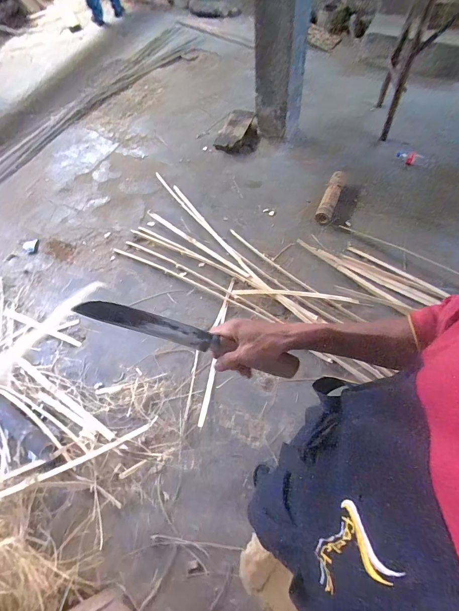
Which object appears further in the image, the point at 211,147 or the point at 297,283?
the point at 211,147

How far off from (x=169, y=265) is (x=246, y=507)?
3.487 feet

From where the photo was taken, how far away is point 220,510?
1.11m

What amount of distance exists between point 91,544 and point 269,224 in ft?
5.03

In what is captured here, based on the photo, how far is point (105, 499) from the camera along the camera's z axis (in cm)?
113.1

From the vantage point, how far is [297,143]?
2.07 meters

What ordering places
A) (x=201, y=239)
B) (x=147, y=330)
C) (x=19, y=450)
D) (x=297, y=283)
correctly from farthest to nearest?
(x=201, y=239), (x=297, y=283), (x=19, y=450), (x=147, y=330)

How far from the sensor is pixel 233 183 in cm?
186.3

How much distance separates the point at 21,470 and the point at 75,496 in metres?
0.20

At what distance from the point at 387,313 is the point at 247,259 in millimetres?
661

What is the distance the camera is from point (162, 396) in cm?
130.5

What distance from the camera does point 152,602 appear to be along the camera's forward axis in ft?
3.23

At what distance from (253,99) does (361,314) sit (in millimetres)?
1372

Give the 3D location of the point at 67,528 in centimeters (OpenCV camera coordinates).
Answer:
(-54.1, 74.3, 109.2)

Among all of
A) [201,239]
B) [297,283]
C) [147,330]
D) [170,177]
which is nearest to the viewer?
[147,330]

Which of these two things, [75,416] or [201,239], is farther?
[201,239]

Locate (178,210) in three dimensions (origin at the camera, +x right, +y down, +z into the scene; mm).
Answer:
(-275, -511, 1774)

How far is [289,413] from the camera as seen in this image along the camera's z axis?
1231mm

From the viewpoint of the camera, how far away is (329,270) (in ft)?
5.03

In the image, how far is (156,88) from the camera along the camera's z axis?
94.08 inches

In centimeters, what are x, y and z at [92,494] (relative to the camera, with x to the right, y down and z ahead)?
(-48.5, 67.2, 116.4)

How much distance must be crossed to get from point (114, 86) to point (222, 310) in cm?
188.0
